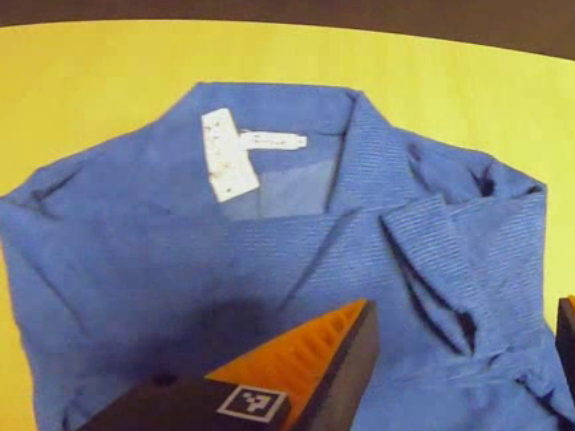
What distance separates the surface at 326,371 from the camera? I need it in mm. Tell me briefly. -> The range from the camera to the surface at 326,371 is 108 mm.
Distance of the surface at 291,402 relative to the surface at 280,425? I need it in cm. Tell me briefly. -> Going straight from the surface at 280,425 to the surface at 291,402 covers 1.2 cm.
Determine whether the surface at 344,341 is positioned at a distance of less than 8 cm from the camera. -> No.
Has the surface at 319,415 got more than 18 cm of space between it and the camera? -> No.
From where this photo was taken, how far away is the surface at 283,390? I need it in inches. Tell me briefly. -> Relative to the camera, the surface at 283,390 sits at a depth of 3.9 in.
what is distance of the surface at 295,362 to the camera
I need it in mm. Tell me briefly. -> From the viewpoint of this photo, the surface at 295,362 is 114 mm away.
